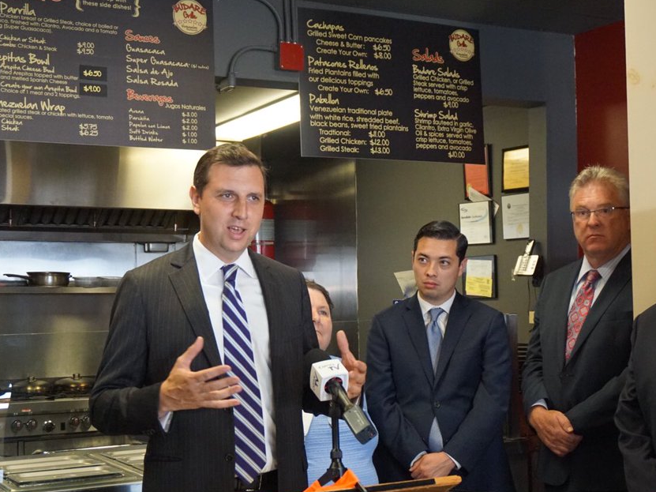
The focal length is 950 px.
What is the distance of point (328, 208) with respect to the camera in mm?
7151

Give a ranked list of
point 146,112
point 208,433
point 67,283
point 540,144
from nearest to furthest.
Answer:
point 208,433
point 146,112
point 540,144
point 67,283

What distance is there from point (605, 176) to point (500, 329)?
0.64 m

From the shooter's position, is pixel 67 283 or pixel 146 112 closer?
pixel 146 112

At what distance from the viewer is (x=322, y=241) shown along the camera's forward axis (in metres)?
7.20

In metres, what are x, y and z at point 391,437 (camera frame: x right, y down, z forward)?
(0.21, 0.64, 3.15)

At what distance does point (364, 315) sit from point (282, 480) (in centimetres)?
460

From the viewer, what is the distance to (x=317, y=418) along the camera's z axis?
2742 millimetres

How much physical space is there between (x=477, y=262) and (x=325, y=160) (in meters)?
1.79

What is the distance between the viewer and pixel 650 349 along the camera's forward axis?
8.72ft

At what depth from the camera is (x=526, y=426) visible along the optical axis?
397 centimetres

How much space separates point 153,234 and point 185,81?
242 cm

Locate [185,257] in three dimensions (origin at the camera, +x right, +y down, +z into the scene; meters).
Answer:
(-0.35, 0.03, 2.32)

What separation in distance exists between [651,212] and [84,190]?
13.1ft

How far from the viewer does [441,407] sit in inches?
126

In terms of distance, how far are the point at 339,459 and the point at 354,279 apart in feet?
16.4

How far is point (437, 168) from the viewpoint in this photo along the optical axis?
20.0 ft

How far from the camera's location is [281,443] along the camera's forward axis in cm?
220

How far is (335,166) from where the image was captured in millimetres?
7017

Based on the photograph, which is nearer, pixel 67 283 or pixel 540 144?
pixel 540 144

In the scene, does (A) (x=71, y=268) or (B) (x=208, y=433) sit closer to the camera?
(B) (x=208, y=433)

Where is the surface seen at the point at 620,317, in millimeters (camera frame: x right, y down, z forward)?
(955, 232, 3059)

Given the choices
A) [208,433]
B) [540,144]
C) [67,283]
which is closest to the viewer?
[208,433]
